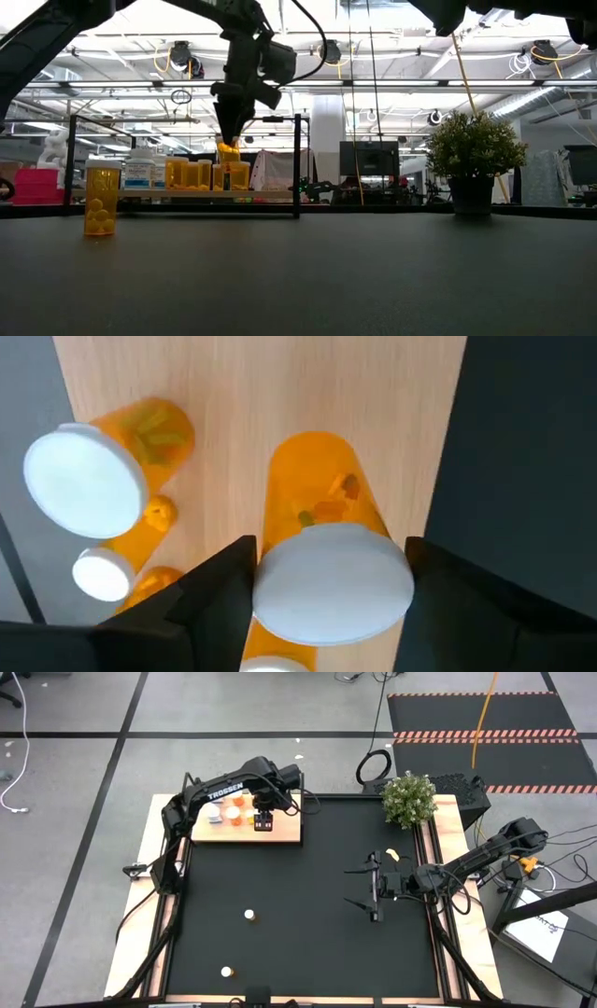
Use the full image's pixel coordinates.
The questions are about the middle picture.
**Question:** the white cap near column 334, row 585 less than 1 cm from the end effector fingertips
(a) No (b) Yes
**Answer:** (a) No

